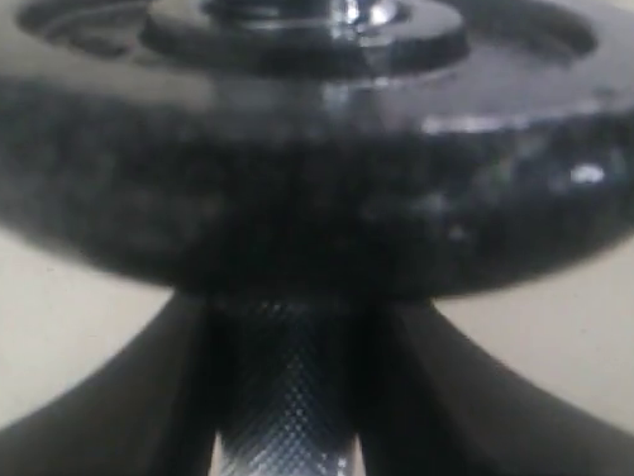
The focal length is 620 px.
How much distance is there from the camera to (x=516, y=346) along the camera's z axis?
24.4 centimetres

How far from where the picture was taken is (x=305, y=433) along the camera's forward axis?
107 mm

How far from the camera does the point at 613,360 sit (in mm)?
240

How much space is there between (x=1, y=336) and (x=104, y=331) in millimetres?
47

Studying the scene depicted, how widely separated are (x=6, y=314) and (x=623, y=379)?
0.813ft

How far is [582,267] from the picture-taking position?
24.1 cm

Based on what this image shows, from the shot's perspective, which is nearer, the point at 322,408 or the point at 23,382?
the point at 322,408

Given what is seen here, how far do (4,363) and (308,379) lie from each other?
0.698 feet

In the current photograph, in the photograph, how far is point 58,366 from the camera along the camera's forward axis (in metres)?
0.266

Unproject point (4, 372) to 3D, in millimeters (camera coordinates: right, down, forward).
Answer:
(-134, 58, 269)

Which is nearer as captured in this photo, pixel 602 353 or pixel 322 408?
pixel 322 408

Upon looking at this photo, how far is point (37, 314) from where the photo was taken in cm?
26.8

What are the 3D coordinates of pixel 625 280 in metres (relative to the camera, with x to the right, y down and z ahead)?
(0.113, 0.015, 0.239)

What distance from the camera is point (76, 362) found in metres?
0.265

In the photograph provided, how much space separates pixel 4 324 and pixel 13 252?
3.1cm

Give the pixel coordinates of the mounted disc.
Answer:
(287, 163)

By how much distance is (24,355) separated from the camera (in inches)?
10.55
